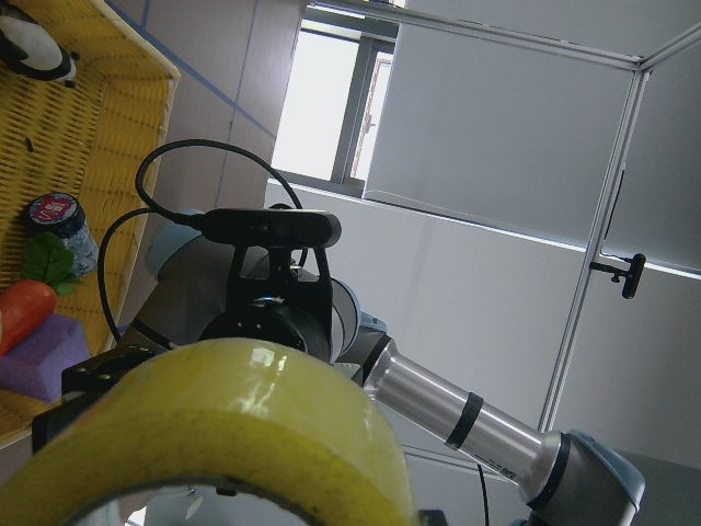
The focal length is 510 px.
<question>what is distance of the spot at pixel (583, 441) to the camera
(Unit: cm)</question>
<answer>The spot at pixel (583, 441) sits about 69 cm away.</answer>
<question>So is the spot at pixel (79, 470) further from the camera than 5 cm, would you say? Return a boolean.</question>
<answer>True</answer>
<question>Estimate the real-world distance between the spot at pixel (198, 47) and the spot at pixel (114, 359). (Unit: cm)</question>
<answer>They're about 62 cm apart.</answer>
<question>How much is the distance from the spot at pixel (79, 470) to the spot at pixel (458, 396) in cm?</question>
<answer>Roughly 72 cm.</answer>
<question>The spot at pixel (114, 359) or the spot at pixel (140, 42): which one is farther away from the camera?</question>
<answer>I'd go with the spot at pixel (140, 42).</answer>
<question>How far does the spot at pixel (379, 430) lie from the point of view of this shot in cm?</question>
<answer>Maybe 13 cm.</answer>
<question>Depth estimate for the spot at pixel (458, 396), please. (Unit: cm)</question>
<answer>77 cm or so.</answer>
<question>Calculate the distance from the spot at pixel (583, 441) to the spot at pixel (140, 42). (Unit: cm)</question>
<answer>Estimated: 72 cm.</answer>
